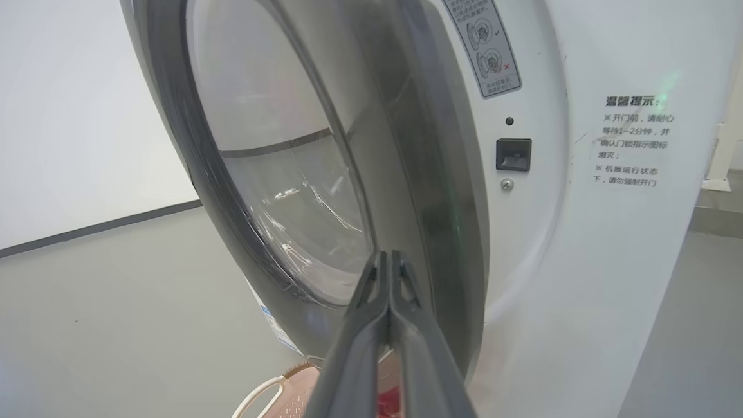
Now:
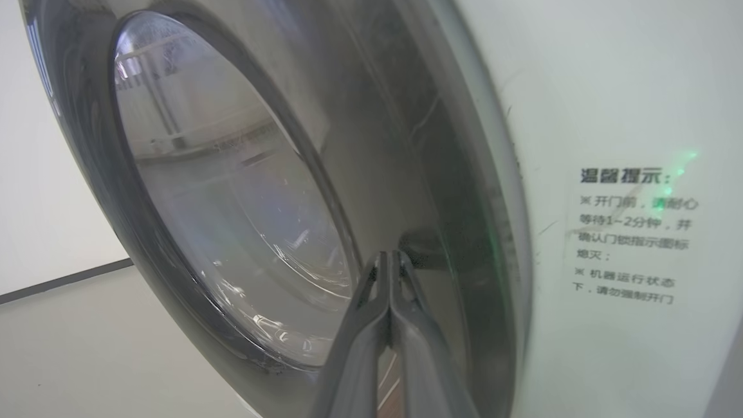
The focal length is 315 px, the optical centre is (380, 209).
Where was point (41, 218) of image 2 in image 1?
[82, 164]
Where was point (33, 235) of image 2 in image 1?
[74, 179]
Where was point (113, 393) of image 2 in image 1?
[165, 316]
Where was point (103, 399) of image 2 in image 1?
[157, 321]
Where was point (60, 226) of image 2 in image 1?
[99, 172]
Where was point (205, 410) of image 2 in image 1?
[250, 330]
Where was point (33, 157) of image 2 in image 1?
[74, 105]
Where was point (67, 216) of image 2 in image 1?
[105, 163]
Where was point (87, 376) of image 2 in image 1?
[138, 303]
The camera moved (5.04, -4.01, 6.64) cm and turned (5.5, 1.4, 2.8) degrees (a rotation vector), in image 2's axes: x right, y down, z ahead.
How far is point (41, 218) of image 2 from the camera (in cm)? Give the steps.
Match in image 1: (82, 164)
Lens distortion: too large to triangulate
Depth by eye ≈ 110.8 cm
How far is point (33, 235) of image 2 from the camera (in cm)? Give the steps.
Match in image 1: (74, 179)
Lens distortion: too large to triangulate
Depth by eye ≈ 113.4 cm
